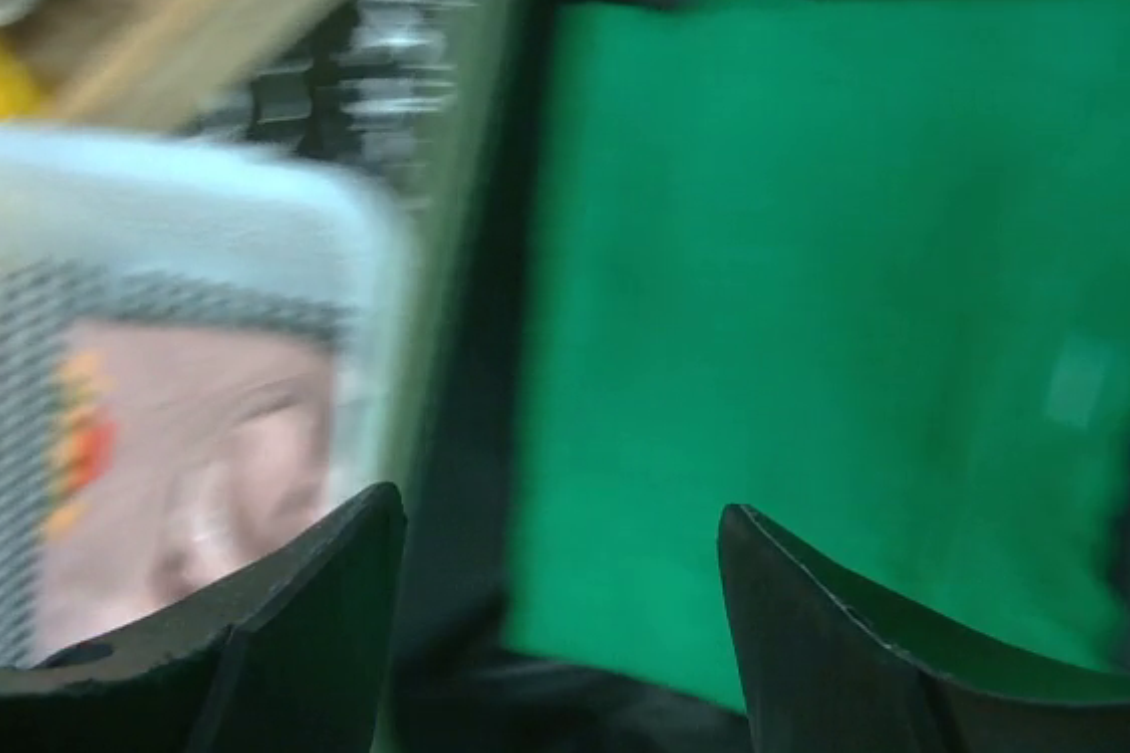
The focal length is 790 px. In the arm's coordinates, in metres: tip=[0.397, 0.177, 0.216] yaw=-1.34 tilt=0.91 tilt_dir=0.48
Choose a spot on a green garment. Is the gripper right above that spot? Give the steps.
Green garment: at (837, 288)
Going straight down, the gripper lands at: (682, 469)
Error right in the image: about 0.055 m
Error up in the image: about 0.064 m
Image right, in the arm's axes = (cos(yaw), sin(yaw)) = (cos(-1.34), sin(-1.34)) = (0.229, -0.973)
Image up, in the arm's axes = (-sin(yaw), cos(yaw)) = (0.973, 0.229)
Move = error right * image right + error up * image up = 0.055 * (0.229, -0.973) + 0.064 * (0.973, 0.229) = (0.075, -0.039) m
Target = tip + move = (0.397, 0.177) + (0.075, -0.039) = (0.472, 0.138) m
Distance to move = sqrt(0.075^2 + (-0.039)^2) = 0.085 m
Lined up (within 0.02 m)? 0.085 >= 0.02, so no
